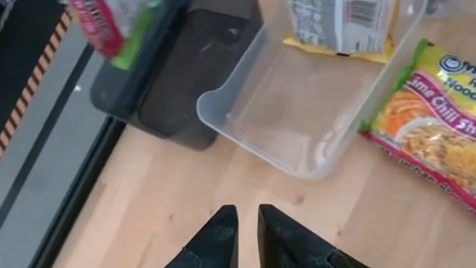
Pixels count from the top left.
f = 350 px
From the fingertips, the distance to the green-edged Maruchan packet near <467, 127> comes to 10.8 inches.
